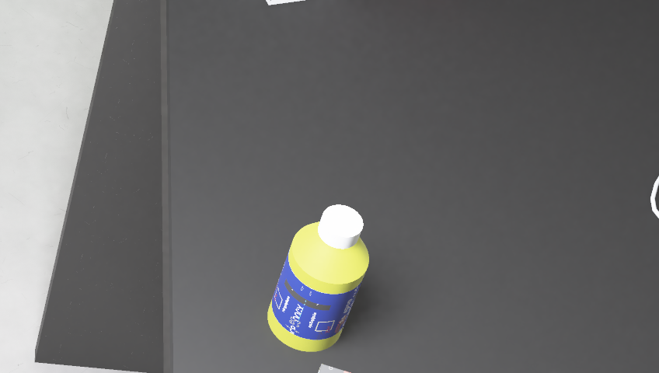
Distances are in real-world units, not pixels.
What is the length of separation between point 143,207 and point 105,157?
9.3 centimetres

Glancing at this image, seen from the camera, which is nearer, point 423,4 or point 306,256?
point 306,256

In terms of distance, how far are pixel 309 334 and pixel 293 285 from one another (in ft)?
0.152

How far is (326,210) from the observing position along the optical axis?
144.8 centimetres

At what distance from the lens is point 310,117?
1.672m

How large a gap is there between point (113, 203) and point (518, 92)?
64.3 cm

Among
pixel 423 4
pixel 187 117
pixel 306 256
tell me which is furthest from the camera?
pixel 423 4

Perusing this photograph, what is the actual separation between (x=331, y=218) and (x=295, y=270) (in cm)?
4.8

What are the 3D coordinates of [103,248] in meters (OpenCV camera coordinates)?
(-0.255, 0.070, 2.302)

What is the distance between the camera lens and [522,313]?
158.7 centimetres

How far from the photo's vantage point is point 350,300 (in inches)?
58.31

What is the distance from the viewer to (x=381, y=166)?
165.5cm

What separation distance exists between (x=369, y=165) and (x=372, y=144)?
25 millimetres

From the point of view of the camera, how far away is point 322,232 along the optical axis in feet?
4.731

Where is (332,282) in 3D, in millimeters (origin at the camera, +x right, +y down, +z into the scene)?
(2, 68, 1451)

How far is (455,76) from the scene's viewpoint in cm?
174.7

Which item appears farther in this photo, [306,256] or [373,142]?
[373,142]

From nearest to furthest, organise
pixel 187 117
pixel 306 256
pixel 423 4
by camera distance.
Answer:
pixel 306 256 → pixel 187 117 → pixel 423 4

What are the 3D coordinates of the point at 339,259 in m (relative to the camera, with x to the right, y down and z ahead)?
(0.007, 0.052, 1.448)

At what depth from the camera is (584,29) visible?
183.0 cm

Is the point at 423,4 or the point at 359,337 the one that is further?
the point at 423,4

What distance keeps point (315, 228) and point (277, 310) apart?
0.259ft

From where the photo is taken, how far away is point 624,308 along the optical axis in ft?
5.304
